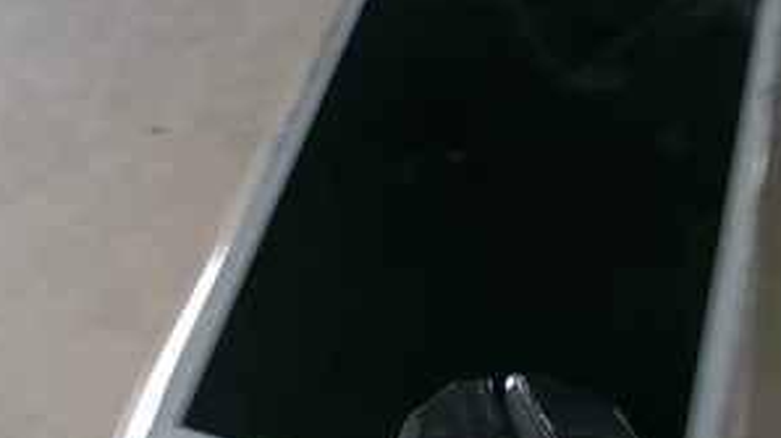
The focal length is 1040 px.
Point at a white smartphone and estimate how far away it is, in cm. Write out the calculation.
Pixel: (517, 169)
Edge pixels: (247, 209), (743, 319)
Apparent span = sqrt((743 - 247)**2 + (319 - 209)**2) = 508 px
Physical span ~ 5.7 cm
Depth = focal length * physical span / apparent span = 1040 * 5.7 / 508 = 11.7 cm
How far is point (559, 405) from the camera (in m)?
0.080
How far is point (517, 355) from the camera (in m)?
0.109
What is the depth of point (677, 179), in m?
0.122
